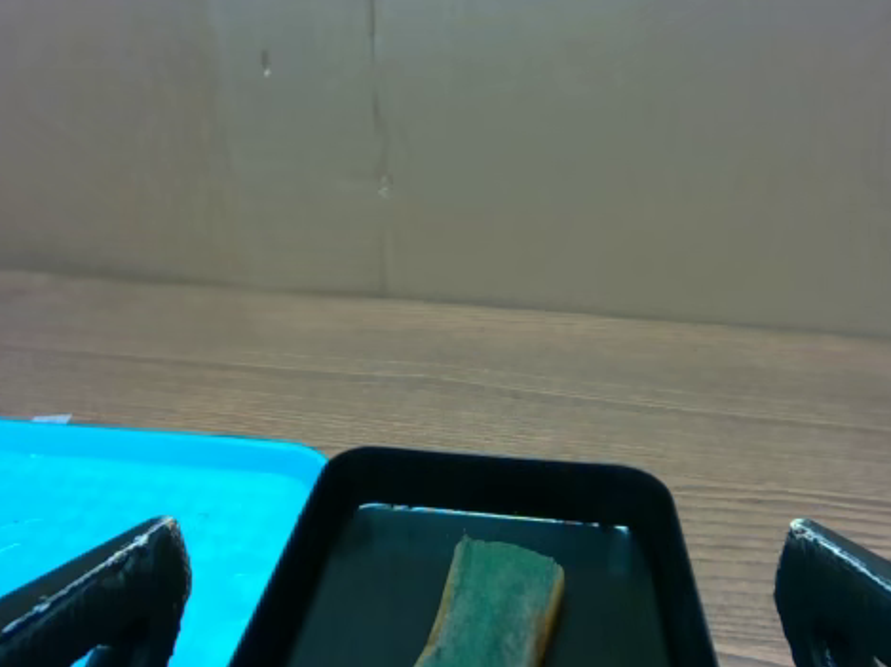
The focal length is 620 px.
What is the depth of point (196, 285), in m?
0.68
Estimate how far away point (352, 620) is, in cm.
29.1
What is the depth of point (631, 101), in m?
0.55
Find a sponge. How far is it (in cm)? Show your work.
Location: (504, 591)
Edge pixels: (441, 599), (547, 636)
Apparent span = √((547 − 441)² + (636 − 599)²) = 112 px
Physical span ≈ 4.9 cm
Depth = focal length × physical span ÷ apparent span = 620 × 4.9 ÷ 112 = 27.1 cm
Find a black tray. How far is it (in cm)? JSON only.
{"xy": [346, 607], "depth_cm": 29.9}
